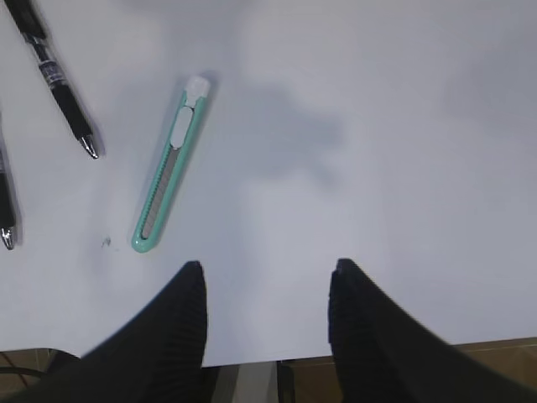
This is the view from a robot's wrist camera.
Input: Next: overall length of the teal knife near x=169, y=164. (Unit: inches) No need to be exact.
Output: 5 inches
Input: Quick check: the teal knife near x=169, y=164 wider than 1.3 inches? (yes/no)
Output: no
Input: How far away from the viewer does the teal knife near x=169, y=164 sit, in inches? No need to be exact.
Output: 11 inches
